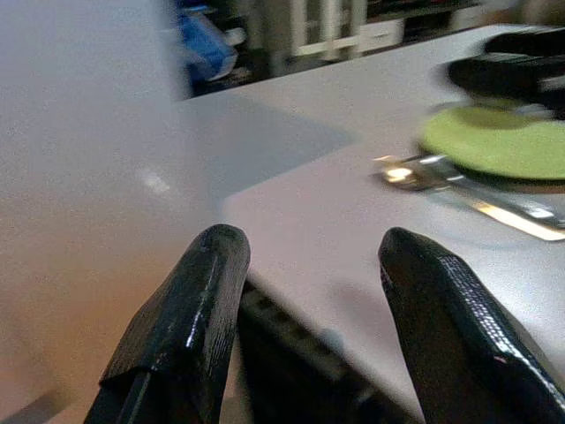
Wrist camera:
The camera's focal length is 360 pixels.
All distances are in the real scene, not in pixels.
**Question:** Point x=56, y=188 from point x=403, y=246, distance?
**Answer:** Roughly 11.7 cm in a straight line.

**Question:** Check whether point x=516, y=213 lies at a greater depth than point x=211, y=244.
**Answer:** yes

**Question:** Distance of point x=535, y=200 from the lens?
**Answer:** Close to 34.0 cm.

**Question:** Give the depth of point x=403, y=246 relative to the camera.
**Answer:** 8.8 cm or so.

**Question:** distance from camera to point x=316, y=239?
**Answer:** I'd estimate 31.8 cm.

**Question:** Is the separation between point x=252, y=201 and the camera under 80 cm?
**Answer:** yes

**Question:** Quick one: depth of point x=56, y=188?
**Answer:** Its depth is about 12.6 cm.

